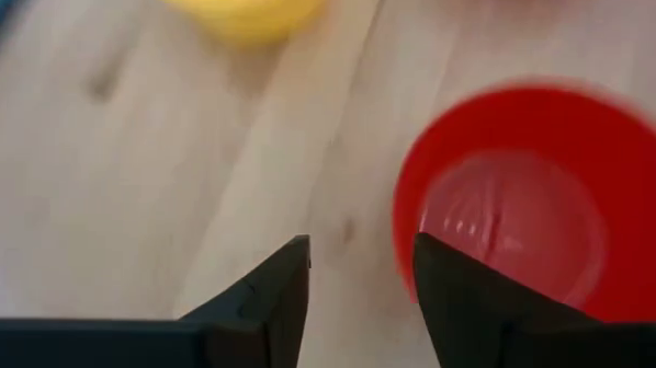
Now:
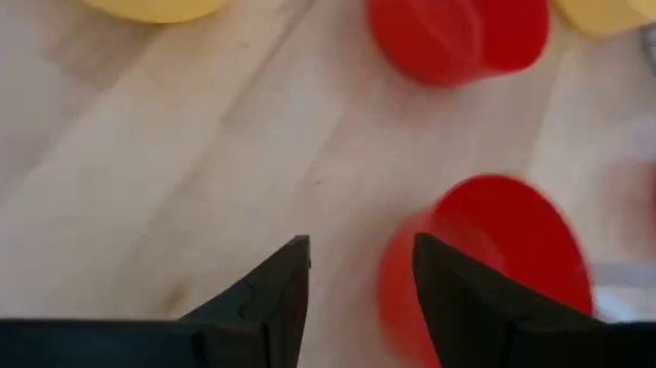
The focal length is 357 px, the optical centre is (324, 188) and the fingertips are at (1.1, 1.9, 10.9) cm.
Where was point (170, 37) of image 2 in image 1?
[294, 42]
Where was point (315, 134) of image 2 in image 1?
[432, 73]
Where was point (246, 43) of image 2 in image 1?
[353, 16]
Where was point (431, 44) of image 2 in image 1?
out of view
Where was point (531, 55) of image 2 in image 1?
out of view
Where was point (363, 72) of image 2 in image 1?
out of view
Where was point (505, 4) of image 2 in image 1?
out of view
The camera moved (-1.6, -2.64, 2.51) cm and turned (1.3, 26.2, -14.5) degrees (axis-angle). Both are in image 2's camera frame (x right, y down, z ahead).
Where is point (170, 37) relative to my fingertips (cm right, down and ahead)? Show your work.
Match in image 1: (294, 42)
Lens distortion: small
With the camera's turn undone = (294, 42) rotated by (-1.3, -26.2, 14.5) degrees = (158, 7)
Parallax in y = 7 - 37 = -30 px
Pixels from centre = 7 - 188 = -181 px
Depth = (focal length * move down - pixels from centre * move ahead) / parallax = (357 * (-2.64) - (-181) * 2.51) / (-30) = (-942.48 - (-454.31)) / (-30) = -488.17 / (-30) = 16.3 cm
Right of the camera = (x - centre x) * depth / focal length = (170 - 324) * 16.3 / 357 = -7.0 cm
Down from the camera = (y - centre y) * depth / focal length = (37 - 188) * 16.3 / 357 = -6.9 cm
Offset = (right, down, depth) - fingertips = (-7.0, -6.9, 16.3) - (1.1, 1.9, 10.9) = (-8.1, -8.8, 5.4) cm
Between the fingers? no
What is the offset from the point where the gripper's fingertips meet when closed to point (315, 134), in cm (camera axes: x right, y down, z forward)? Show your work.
Match in image 1: (432, 73)
Lens distortion: small
With the camera's turn undone = (432, 73) rotated by (-1.3, -26.2, 14.5) degrees = (290, 96)
Parallax in y = 96 - 134 = -38 px
Pixels from centre = 96 - 188 = -92 px
Depth = (focal length * move down - pixels from centre * move ahead) / parallax = (357 * (-2.64) - (-92) * 2.51) / (-38) = (-942.48 - (-230.92)) / (-38) = -711.56 / (-38) = 18.7 cm
Right of the camera = (x - centre x) * depth / focal length = (315 - 324) * 18.7 / 357 = -0.5 cm
Down from the camera = (y - centre y) * depth / focal length = (134 - 188) * 18.7 / 357 = -2.8 cm
Offset = (right, down, depth) - fingertips = (-0.5, -2.8, 18.7) - (1.1, 1.9, 10.9) = (-1.6, -4.7, 7.8) cm
Between the fingers? no
